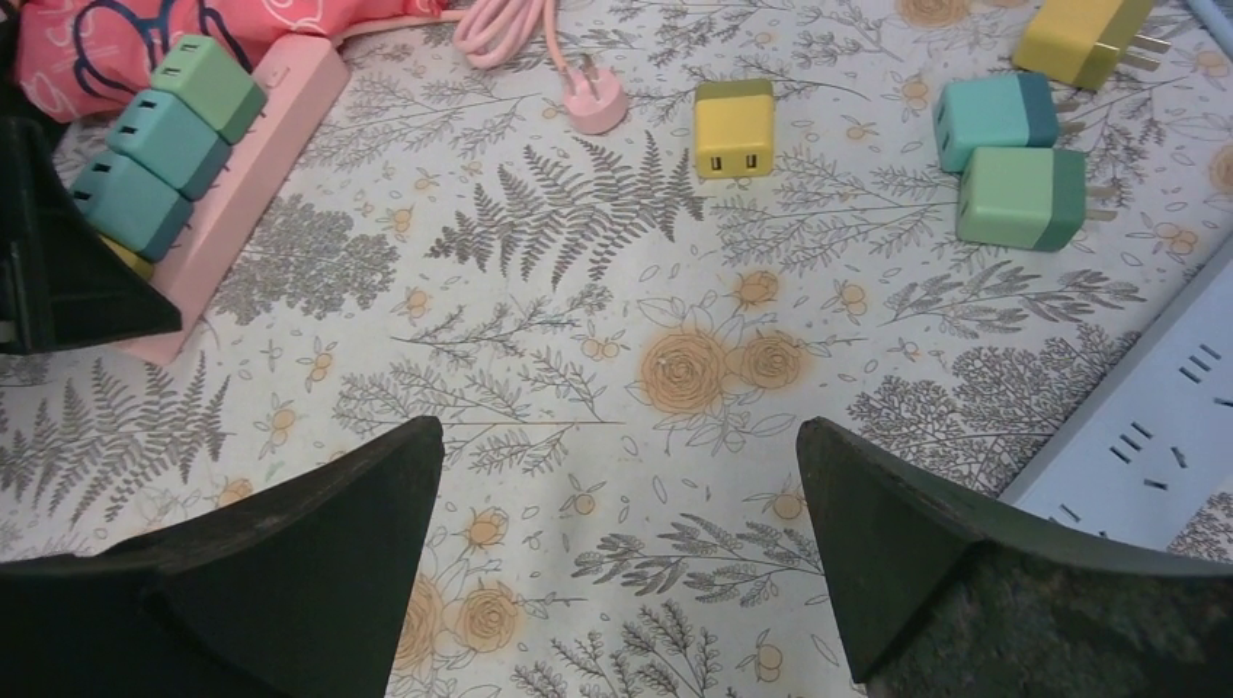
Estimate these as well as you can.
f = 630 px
1. If the teal plug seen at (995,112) were pushed a little toward the right edge of the frame, would it get farther from the centre?
yes
2. Sweeping across the picture rightward, which of the pink power strip or the yellow plug cube seen at (733,105) gets touched first?
the pink power strip
3. Looking from the camera, should the label 'the teal plug is on the right of the pink power strip' be rejected?
no
